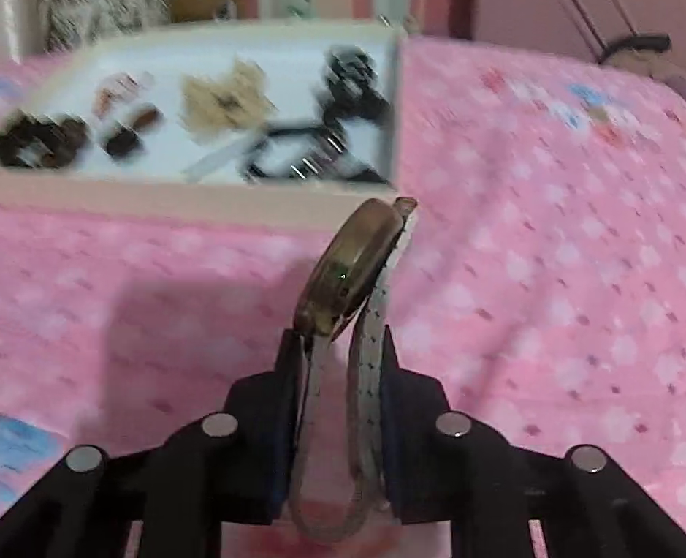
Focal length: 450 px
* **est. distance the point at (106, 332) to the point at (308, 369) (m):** 0.146
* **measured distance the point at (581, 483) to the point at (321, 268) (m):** 0.072
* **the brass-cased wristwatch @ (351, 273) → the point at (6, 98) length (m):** 0.503
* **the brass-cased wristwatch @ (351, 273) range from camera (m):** 0.103
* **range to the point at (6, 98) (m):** 0.371
